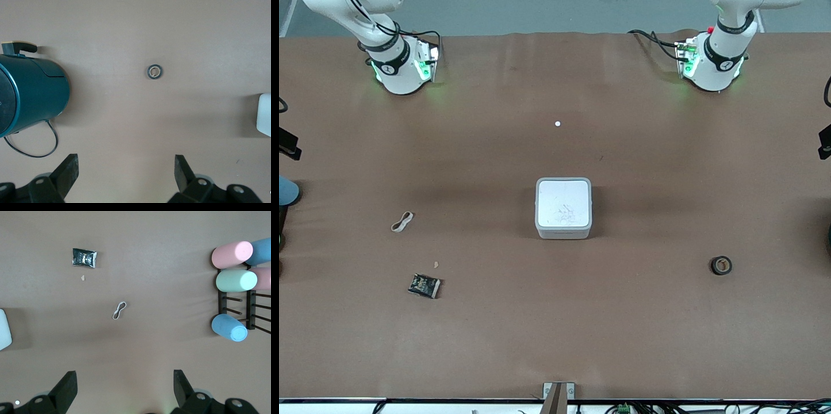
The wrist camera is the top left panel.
Euclidean distance the black tape roll near (155, 71) to pixel (204, 85) ... 18.3 centimeters
true distance pixel (203, 93) to pixel (259, 163) ... 35.5 centimeters
viewer distance to pixel (41, 155) ... 67.7 centimeters
depth of the black tape roll near (155, 71) ... 59.6 centimeters
pixel (212, 180) depth (from camera) ... 65.2 centimeters
pixel (236, 108) camera range ... 60.0 centimeters
